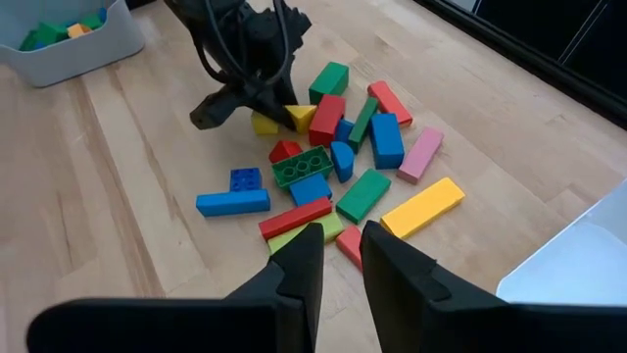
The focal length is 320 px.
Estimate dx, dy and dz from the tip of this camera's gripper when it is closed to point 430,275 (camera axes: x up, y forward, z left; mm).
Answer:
(-2, -42, -14)

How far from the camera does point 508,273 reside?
0.300 meters

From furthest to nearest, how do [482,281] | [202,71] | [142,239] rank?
1. [202,71]
2. [142,239]
3. [482,281]

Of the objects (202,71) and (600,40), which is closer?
(202,71)

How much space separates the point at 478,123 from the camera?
40.0 centimetres

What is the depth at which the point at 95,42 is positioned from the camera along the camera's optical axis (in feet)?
1.554

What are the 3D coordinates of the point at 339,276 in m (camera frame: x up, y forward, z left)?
(-0.096, 0.309, -0.023)

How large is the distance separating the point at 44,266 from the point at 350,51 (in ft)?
1.564

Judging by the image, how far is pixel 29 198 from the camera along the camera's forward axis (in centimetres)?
38.1

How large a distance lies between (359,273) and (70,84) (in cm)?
52.4

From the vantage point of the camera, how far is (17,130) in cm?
44.5

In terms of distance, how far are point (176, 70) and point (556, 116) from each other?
0.540 meters

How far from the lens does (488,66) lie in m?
0.453

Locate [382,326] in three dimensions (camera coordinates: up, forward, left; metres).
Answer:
(-0.039, 0.083, -0.018)

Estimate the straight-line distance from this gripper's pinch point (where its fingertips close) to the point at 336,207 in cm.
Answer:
23.1

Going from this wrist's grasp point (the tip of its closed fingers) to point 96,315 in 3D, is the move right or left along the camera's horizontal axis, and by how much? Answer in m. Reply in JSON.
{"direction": "left", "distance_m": 0.034}

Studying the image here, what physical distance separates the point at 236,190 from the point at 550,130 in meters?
0.384

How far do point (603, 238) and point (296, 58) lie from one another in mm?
437

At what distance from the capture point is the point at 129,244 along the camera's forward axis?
1.118 ft

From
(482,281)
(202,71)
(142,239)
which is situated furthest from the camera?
(202,71)

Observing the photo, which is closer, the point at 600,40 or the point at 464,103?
the point at 464,103

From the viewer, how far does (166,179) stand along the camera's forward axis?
15.08 inches

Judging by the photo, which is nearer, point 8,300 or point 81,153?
point 8,300

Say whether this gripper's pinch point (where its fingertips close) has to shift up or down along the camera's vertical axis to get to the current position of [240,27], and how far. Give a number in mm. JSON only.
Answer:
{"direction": "up", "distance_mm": 166}

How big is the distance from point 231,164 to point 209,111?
0.092m

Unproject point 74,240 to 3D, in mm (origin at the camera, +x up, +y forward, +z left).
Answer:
(-70, 348, 268)

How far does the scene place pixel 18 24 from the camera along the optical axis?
51.0cm
